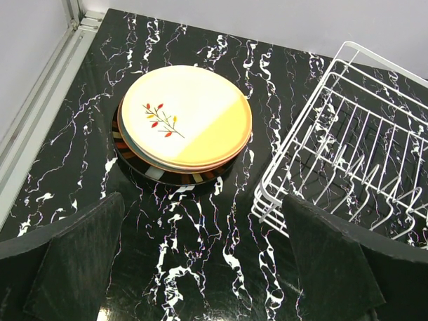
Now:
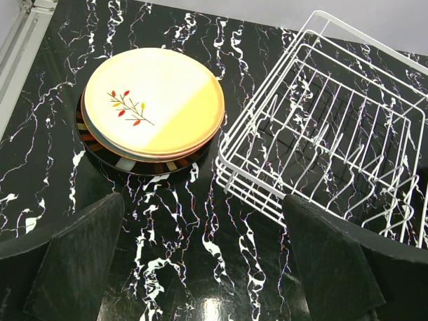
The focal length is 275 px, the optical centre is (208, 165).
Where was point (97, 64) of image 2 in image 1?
[134, 79]
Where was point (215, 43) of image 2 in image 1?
[245, 64]
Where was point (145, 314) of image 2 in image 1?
[163, 320]
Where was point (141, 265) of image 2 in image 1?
[162, 272]
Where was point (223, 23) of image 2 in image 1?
[253, 46]
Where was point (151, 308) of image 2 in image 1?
[169, 314]
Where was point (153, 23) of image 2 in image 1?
[187, 43]
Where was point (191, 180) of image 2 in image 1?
[215, 193]
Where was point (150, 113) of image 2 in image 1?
[181, 126]
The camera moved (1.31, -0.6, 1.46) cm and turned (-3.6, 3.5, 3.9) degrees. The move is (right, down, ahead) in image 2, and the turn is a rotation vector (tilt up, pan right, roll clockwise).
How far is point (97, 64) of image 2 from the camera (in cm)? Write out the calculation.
Same point in image 1: (134, 79)
Lens distortion: small
Without the rotation = (134, 79) rotated by (3.6, -3.5, -3.9) degrees = (107, 64)
Shift in x = 107 − 97 = 10 px
Pixels from centre = 107 − 208 = -101 px
Depth = (focal length × move right − pixels from centre × move ahead) / shift = (275 × 1.31 − (-101) × 1.46) / 10 = (360.25 − (-147.46)) / 10 = 507.71 / 10 = 50.8 cm
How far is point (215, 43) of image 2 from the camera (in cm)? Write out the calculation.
Same point in image 1: (245, 64)
Lens distortion: small
Without the rotation = (245, 64) rotated by (3.6, -3.5, -3.9) degrees = (221, 43)
Shift in x = 221 − 215 = 6 px, too small to triangulate
Depth by eye ≈ 58.8 cm
